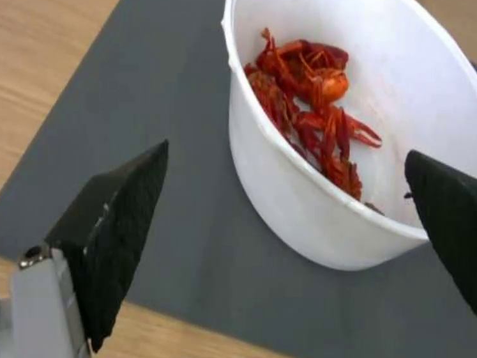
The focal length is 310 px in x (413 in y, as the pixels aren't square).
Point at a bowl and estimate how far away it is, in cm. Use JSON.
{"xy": [416, 90], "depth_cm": 30.7}
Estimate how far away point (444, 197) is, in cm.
10.2
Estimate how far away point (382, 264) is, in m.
0.274
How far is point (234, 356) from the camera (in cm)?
20.5
